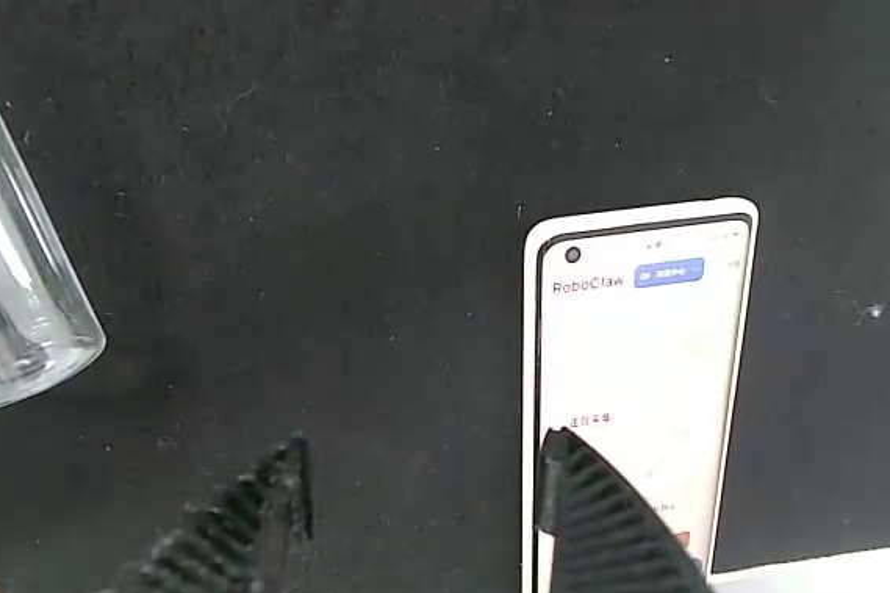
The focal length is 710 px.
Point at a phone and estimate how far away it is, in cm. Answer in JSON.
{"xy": [640, 407], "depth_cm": 23.7}
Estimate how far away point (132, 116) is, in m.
0.181
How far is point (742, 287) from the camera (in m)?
0.224
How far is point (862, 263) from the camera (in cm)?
22.9
